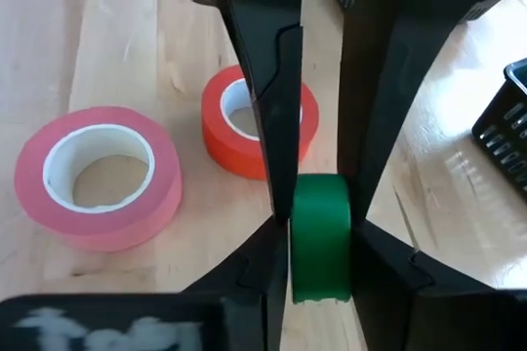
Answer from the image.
Q: how far are the fingertips from the pink tape roll at <96, 133>? Measure in inches. Digits only.
4.3
For alignment with the red tape roll at <232, 147>, is a rightward move of the end effector required?
no
How far should I advance the hand so its fingertips are level with the red tape roll at <232, 147>? Measure in inches. Digits only.
2.0
Is it an upward or downward move in the gripper's image to point at the red tape roll at <232, 147>?
up
